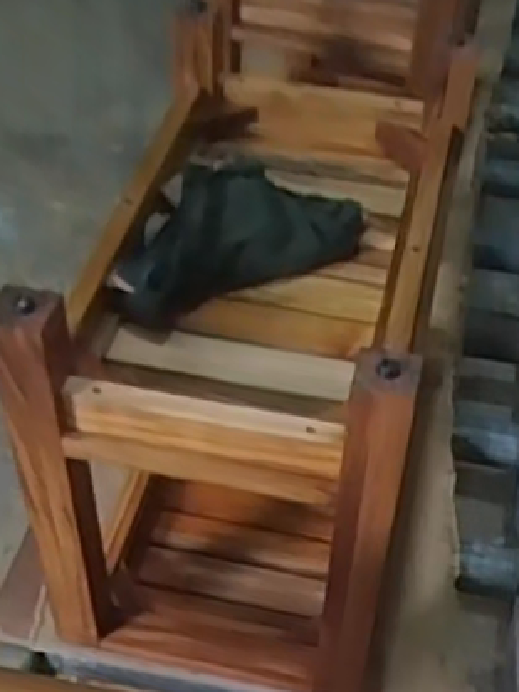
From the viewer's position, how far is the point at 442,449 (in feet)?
4.096

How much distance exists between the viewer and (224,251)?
36.76 inches

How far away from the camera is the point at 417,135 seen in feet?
3.546

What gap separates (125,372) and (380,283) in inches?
10.17

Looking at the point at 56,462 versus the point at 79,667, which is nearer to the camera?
the point at 56,462

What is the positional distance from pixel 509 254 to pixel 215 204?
0.752m

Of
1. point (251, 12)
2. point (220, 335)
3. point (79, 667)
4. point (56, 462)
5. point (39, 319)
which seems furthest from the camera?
point (251, 12)

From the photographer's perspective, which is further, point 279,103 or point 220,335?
point 279,103

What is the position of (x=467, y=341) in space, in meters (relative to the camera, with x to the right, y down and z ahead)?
(0.300, -0.005, 1.494)

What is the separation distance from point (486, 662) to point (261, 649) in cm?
60.3

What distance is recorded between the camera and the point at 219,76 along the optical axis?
44.13 inches

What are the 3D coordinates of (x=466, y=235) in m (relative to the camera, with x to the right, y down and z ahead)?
(0.295, -0.155, 1.493)

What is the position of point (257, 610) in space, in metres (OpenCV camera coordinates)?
(-0.002, 0.279, 1.069)

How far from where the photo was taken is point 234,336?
89.5cm

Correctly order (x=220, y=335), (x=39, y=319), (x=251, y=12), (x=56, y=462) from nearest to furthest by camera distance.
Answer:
(x=39, y=319) → (x=56, y=462) → (x=220, y=335) → (x=251, y=12)

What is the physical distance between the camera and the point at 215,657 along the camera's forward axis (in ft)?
3.261

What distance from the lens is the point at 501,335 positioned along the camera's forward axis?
1.511 m

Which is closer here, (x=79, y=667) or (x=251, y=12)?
(x=79, y=667)

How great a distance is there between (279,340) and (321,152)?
0.347 m

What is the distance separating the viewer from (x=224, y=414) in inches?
30.03

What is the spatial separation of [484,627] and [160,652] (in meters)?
0.688

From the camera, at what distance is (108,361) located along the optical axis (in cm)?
85.5

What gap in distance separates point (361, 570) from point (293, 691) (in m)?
0.277
